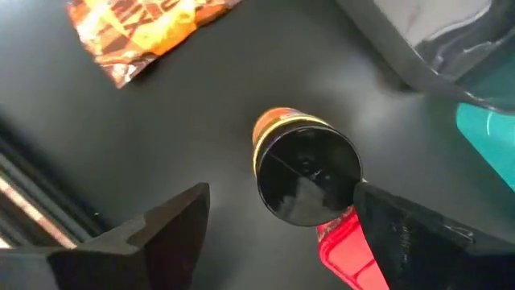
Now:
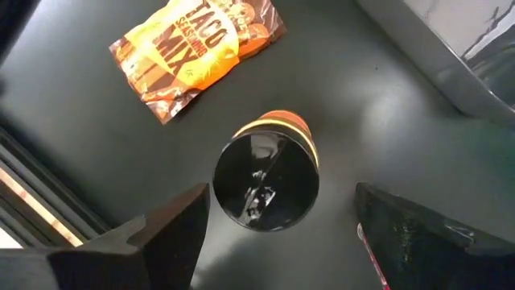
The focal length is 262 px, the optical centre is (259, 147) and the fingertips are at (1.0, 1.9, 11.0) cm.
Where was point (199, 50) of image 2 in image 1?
[155, 13]
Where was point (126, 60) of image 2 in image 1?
[81, 21]
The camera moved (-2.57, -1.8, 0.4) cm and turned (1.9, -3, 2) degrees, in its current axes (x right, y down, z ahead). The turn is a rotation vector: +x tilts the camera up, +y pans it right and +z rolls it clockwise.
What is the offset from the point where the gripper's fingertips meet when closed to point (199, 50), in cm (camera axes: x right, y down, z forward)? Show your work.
In image 1: (155, 13)
Lens distortion: small
Corrected for the turn = (155, 13) rotated by (-1.9, 3, -2) degrees = (168, 30)
Parallax in x = 168 − 199 = -31 px
Pixels from centre = 168 − 259 = -91 px
Depth = (focal length × move right − pixels from centre × move ahead) ÷ parallax = (262 × (-2.57) − (-91) × 0.4) ÷ (-31) = (-673.34 − (-36.4)) ÷ (-31) = -636.94 ÷ (-31) = 20.5 cm
Right of the camera = (x − centre x) × depth ÷ focal length = (199 − 259) × 20.5 ÷ 262 = -4.7 cm
Down from the camera = (y − centre y) × depth ÷ focal length = (50 − 147) × 20.5 ÷ 262 = -7.6 cm
From the fingertips = (right, down, depth) − fingertips = (-4.7, -7.6, 20.5) − (1.0, 1.9, 11.0) = (-5.7, -9.5, 9.5) cm
Would closing now pinch that exact spot? no
